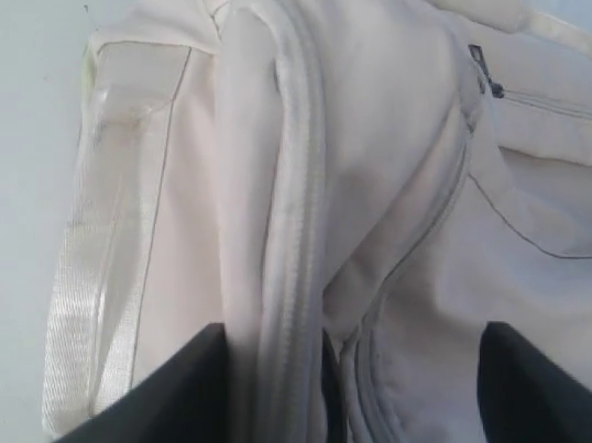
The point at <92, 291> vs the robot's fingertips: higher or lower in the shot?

higher

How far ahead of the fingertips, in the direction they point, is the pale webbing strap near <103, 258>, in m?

approx. 0.099 m

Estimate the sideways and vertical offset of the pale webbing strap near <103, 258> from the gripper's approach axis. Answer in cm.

left by 10.1 cm, down by 2.1 cm

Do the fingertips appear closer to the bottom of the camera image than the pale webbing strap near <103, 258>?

yes

